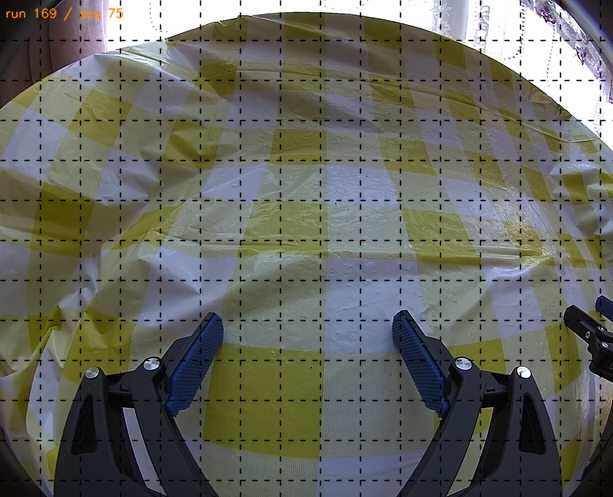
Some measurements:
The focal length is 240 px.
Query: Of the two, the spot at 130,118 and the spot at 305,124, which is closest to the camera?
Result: the spot at 130,118
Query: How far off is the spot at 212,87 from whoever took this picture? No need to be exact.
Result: 22 centimeters
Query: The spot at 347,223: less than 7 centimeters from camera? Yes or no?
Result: no
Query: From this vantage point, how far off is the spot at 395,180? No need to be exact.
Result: 20 centimeters
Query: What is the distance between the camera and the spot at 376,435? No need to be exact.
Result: 8 centimeters
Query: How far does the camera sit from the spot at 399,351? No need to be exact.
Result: 11 centimeters
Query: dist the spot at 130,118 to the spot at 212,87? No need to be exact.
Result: 12 centimeters
